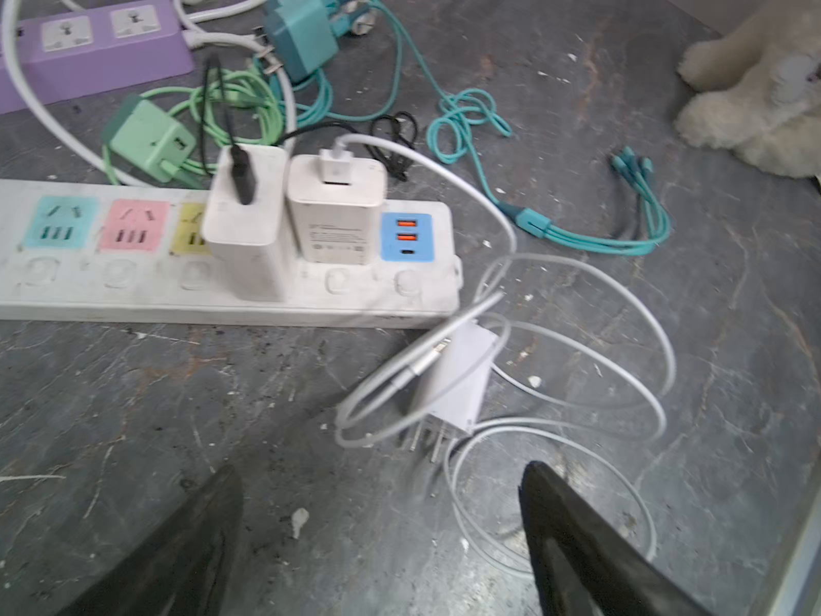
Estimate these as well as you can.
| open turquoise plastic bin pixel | Not in view |
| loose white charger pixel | (455, 373) |
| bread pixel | Bread not visible |
